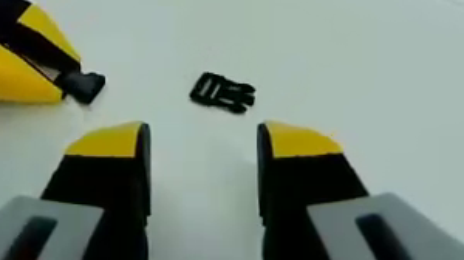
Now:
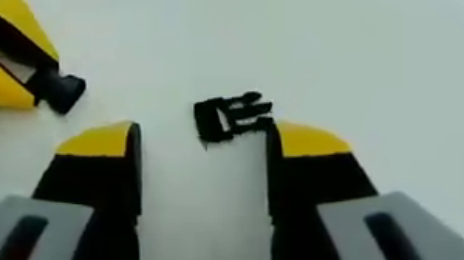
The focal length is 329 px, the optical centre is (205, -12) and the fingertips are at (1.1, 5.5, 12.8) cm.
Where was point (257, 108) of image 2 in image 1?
[251, 98]
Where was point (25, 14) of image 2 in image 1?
[49, 25]
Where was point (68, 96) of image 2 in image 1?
[91, 90]
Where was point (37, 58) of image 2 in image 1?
[61, 60]
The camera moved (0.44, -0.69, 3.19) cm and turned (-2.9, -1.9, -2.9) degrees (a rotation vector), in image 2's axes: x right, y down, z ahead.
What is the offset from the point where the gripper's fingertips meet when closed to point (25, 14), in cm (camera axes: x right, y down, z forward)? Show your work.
In image 1: (49, 25)
Lens distortion: too large to triangulate
Estimated depth ≈ 15.4 cm
Right of the camera ≈ -9.5 cm
Down from the camera ≈ 1.4 cm
Offset = (right, down, depth) - fingertips = (-9.5, 1.4, 15.4) - (1.1, 5.5, 12.8) = (-10.6, -4.1, 2.6) cm
Between the fingers? no
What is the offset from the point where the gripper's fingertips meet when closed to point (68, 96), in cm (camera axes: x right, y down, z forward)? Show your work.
In image 1: (91, 90)
Lens distortion: too large to triangulate
Estimated depth ≈ 13.5 cm
Right of the camera ≈ -6.3 cm
Down from the camera ≈ 4.9 cm
Offset = (right, down, depth) - fingertips = (-6.3, 4.9, 13.5) - (1.1, 5.5, 12.8) = (-7.4, -0.6, 0.7) cm
Between the fingers? no
